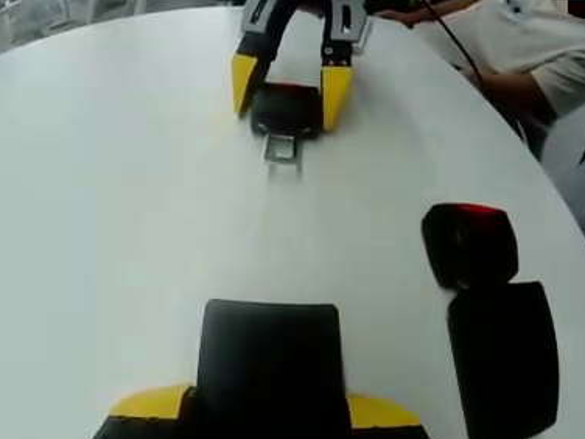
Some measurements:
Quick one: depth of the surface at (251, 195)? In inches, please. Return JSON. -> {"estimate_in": 8}
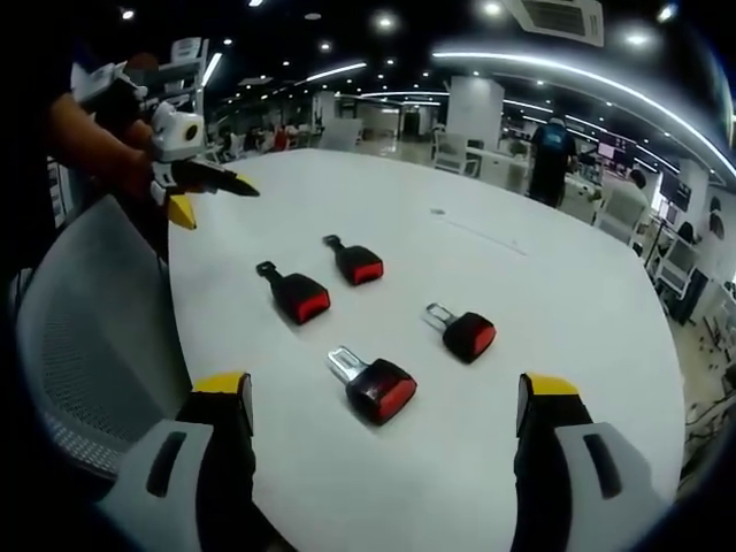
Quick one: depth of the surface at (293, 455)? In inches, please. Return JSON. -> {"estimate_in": 6}
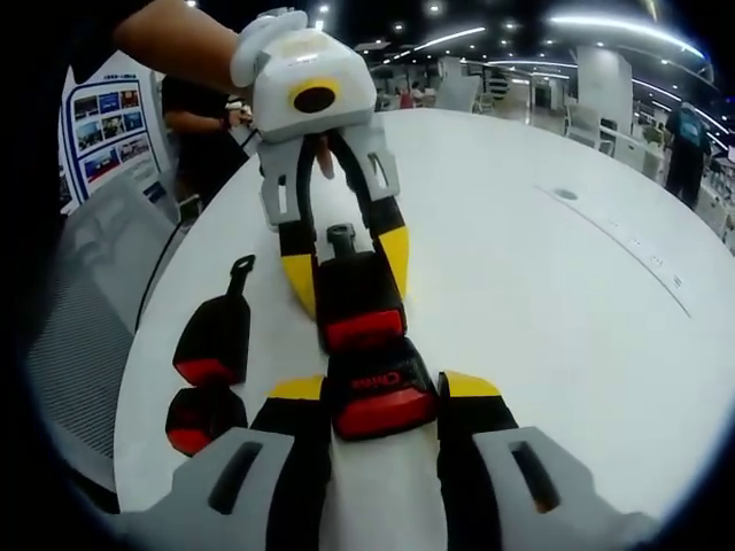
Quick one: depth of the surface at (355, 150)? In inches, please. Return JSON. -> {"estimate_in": 6}
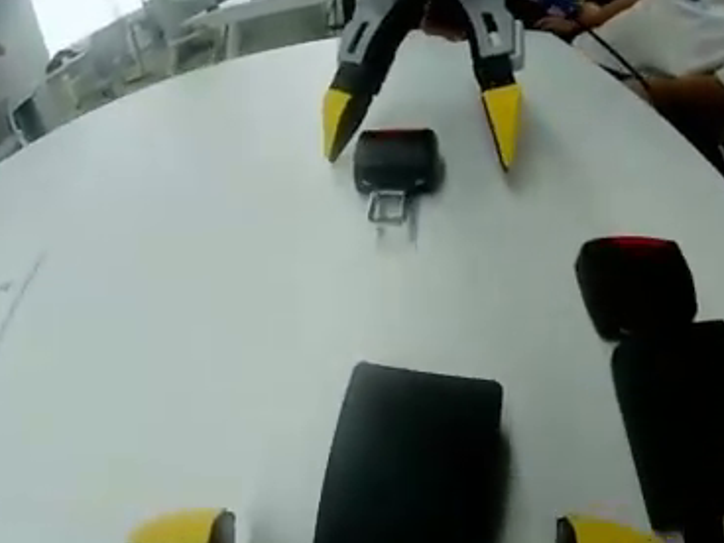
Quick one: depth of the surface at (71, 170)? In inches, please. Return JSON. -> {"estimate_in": 16}
